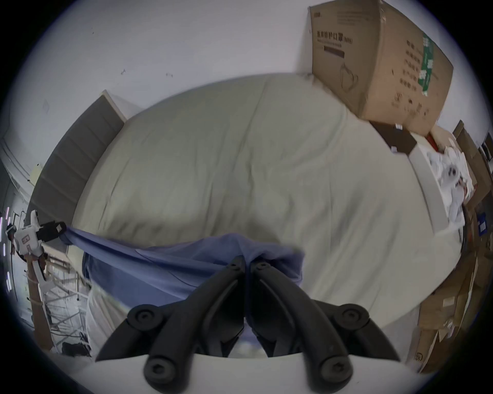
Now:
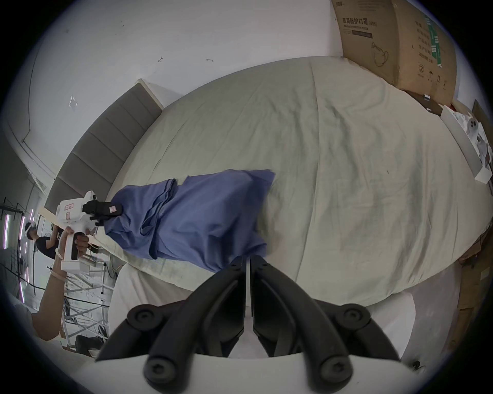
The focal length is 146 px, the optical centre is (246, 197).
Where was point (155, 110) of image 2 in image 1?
[117, 124]
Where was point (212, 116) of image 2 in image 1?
[152, 156]
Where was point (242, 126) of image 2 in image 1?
[168, 180]
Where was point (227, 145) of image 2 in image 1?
[154, 201]
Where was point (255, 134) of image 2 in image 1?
[175, 193]
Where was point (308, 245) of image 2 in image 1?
hidden
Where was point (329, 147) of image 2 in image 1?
[229, 220]
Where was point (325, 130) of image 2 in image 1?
[233, 197]
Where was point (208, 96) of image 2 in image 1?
[158, 122]
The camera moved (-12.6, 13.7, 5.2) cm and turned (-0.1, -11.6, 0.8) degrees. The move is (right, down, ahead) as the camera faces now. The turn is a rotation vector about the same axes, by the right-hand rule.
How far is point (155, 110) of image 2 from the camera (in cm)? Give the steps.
Match in image 1: (117, 124)
Lens distortion: too large to triangulate
Depth by eye ≈ 91.9 cm
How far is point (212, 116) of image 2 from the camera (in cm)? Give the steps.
Match in image 1: (152, 156)
Lens distortion: too large to triangulate
Depth by eye ≈ 44.8 cm
